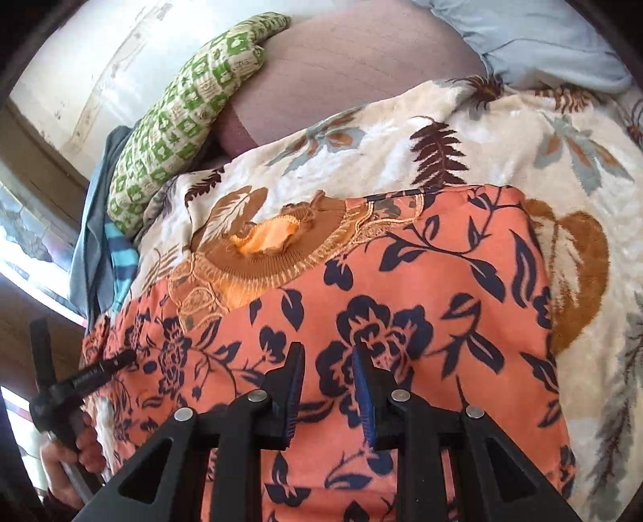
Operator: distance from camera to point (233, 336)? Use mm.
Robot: 182 mm
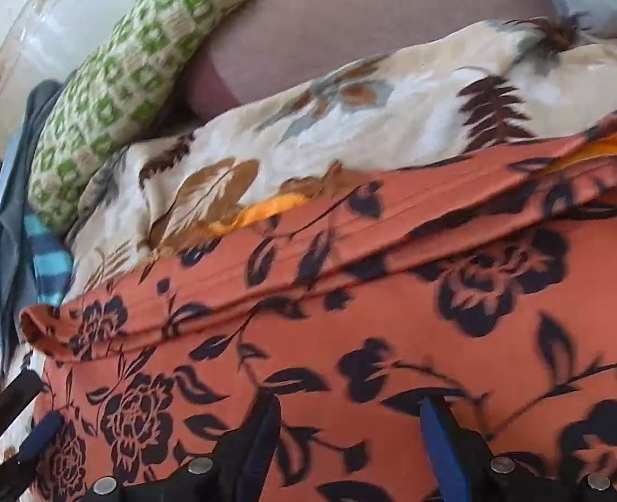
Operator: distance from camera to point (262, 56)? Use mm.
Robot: 406 mm
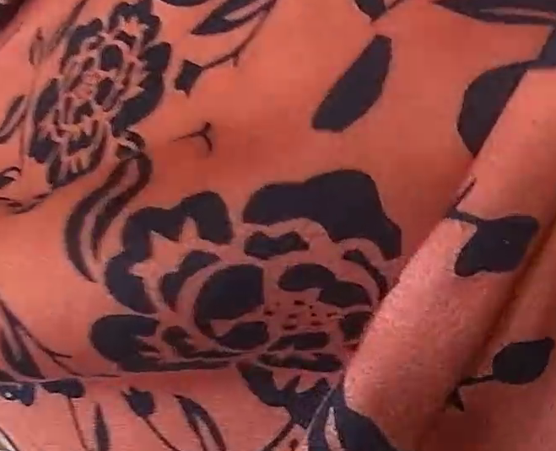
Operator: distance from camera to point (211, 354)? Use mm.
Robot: 131 mm
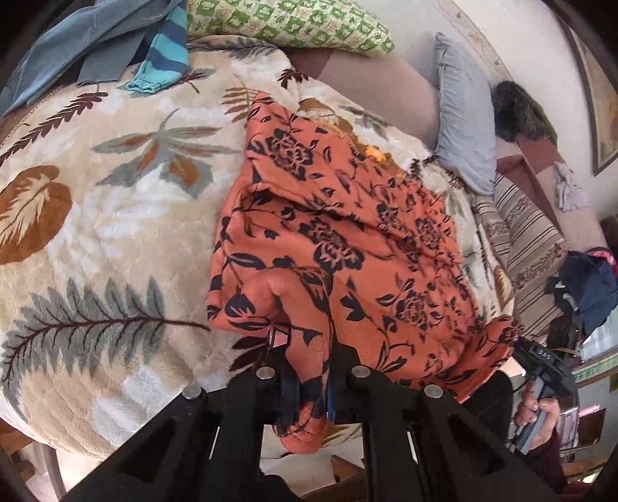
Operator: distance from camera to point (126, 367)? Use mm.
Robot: 122 mm
